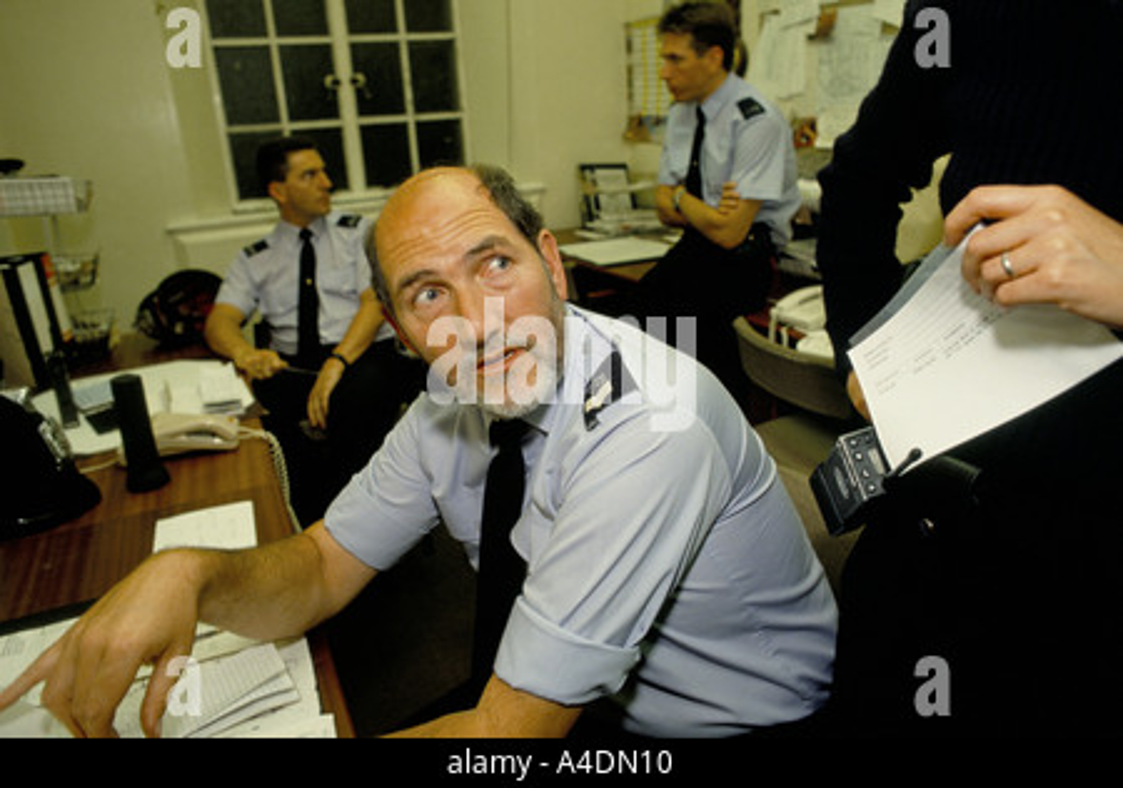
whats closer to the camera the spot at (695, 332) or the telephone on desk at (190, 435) The telephone on desk at (190, 435).
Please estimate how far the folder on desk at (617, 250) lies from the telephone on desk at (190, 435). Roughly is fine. 168 cm.
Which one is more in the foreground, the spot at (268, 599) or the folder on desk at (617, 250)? The spot at (268, 599).
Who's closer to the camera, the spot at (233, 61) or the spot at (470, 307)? The spot at (470, 307).
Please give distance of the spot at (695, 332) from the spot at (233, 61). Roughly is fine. 207 cm.
